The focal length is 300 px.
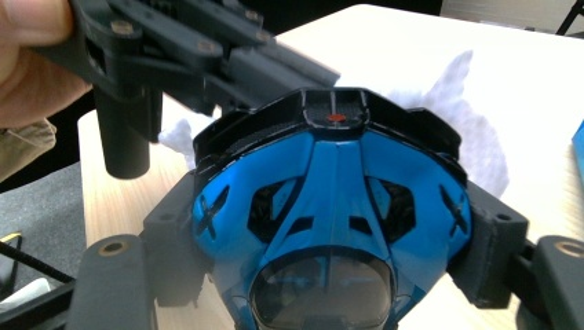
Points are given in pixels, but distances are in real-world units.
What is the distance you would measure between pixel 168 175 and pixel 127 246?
0.280m

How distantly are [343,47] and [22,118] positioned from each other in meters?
0.445

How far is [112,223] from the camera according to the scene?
0.285 m

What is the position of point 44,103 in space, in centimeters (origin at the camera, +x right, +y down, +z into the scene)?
(-12.4, -3.1, 15.0)

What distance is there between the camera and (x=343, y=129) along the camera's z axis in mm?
56

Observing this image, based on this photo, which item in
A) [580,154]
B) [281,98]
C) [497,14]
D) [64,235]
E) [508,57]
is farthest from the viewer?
[497,14]

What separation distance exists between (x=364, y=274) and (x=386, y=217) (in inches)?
0.58

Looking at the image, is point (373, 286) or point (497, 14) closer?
point (373, 286)

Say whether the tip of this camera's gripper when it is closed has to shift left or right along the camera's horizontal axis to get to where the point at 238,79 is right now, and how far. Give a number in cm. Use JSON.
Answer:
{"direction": "left", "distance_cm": 2.4}

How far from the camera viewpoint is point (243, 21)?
117 millimetres

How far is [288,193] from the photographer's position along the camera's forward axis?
0.062m

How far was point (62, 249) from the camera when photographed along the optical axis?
119.7 cm

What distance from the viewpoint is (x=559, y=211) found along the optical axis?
20.9 centimetres

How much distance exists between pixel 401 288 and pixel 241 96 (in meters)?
0.066

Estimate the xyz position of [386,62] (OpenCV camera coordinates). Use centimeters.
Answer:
(13.5, -14.5, 42.5)

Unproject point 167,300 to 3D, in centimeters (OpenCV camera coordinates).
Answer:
(-3.0, 3.3, 7.2)

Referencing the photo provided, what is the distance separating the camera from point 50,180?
1.588 meters

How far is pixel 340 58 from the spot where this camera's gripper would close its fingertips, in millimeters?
396

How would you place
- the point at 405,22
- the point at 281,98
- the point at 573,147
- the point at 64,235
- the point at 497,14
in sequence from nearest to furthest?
1. the point at 281,98
2. the point at 573,147
3. the point at 405,22
4. the point at 64,235
5. the point at 497,14

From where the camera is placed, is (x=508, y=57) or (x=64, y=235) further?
(x=64, y=235)

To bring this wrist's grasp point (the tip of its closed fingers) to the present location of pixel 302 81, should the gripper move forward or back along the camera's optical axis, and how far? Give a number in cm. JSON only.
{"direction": "back", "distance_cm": 2.6}

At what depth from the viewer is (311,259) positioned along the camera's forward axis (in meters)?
0.068

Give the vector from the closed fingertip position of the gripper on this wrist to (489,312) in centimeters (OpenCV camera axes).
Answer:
(10.5, 7.9, 5.8)

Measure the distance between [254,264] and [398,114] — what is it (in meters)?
0.047

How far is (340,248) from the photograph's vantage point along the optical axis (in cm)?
6.6

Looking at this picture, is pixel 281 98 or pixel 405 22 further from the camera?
pixel 405 22
